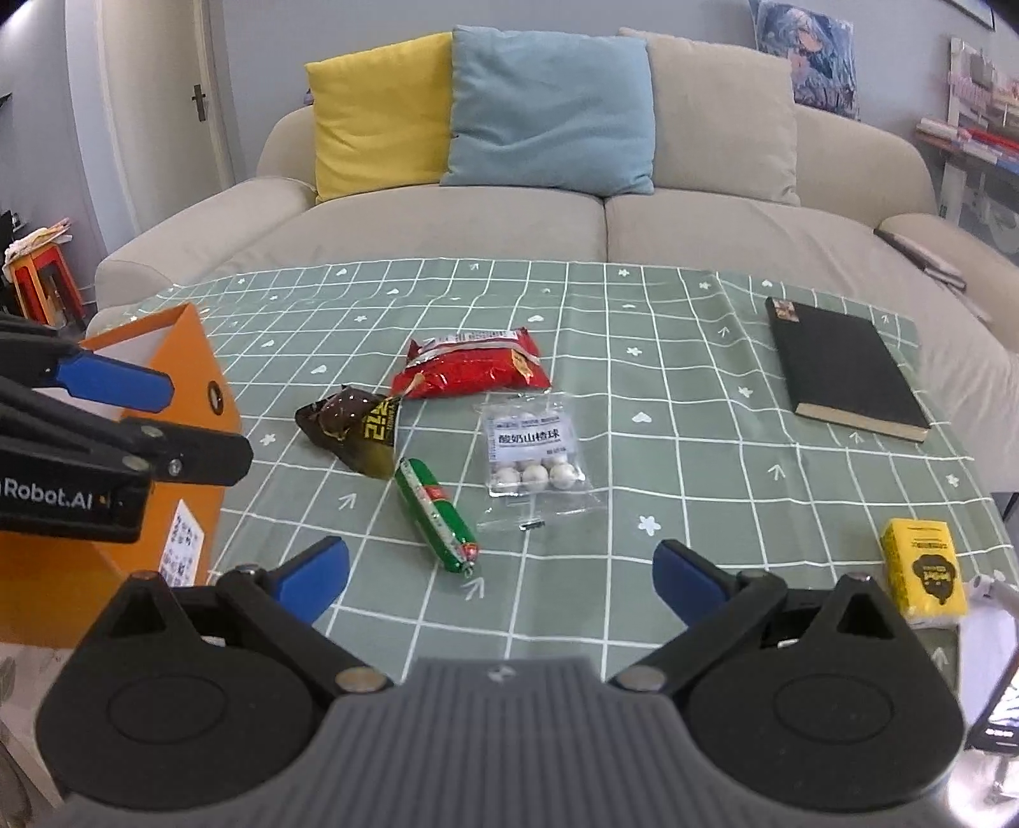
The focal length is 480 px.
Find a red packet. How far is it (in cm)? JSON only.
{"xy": [470, 369], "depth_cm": 35.7}
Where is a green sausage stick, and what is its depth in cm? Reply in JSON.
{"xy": [435, 513], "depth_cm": 25.3}
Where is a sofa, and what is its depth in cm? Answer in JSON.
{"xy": [573, 217], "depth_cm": 70.9}
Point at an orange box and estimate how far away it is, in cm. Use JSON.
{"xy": [193, 366], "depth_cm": 28.1}
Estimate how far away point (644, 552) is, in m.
0.249
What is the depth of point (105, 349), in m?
0.281
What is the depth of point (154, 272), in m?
0.681
